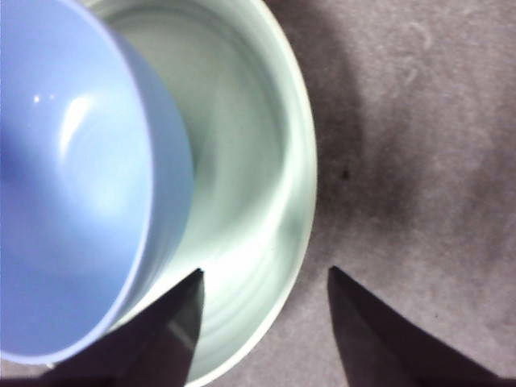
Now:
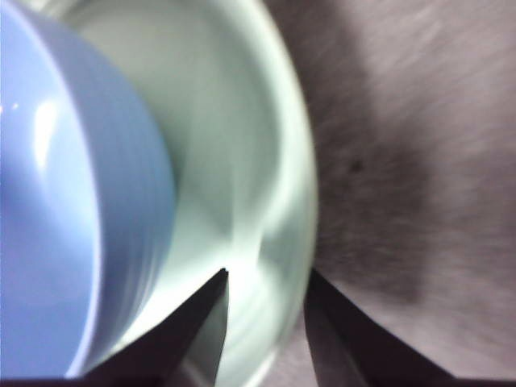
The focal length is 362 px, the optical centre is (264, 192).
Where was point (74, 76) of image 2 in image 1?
[138, 78]
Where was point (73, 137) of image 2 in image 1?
[96, 129]
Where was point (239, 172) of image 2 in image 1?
[247, 171]
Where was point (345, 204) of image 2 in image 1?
[333, 205]
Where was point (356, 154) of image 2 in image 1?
[345, 165]
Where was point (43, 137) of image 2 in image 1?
[65, 126]
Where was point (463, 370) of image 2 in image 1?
hidden
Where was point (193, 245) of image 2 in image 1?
[198, 231]
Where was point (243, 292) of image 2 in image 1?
[239, 274]
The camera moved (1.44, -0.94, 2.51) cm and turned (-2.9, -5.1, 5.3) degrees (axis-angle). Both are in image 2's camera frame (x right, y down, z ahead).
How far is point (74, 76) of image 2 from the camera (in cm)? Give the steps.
In image 1: (138, 78)
Lens distortion: small
Corrected for the turn = (138, 78) rotated by (2.9, 5.1, -5.3) degrees = (161, 72)
Shift in x = 161 - 74 = 87 px
Pixels from centre = 161 - 264 = -103 px
Depth = (focal length * move right - pixels from centre * move ahead) / shift = (362 * 1.44 - (-103) * 2.51) / 87 = (521.28 - (-258.53)) / 87 = 779.81 / 87 = 9.0 cm
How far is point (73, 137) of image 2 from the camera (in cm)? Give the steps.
In image 1: (96, 129)
Lens distortion: small
Corrected for the turn = (96, 129) rotated by (2.9, 5.1, -5.3) degrees = (127, 127)
Shift in x = 127 - 73 = 54 px
Pixels from centre = 127 - 264 = -137 px
Depth = (focal length * move right - pixels from centre * move ahead) / shift = (362 * 1.44 - (-137) * 2.51) / 54 = (521.28 - (-343.87)) / 54 = 865.15 / 54 = 16.0 cm
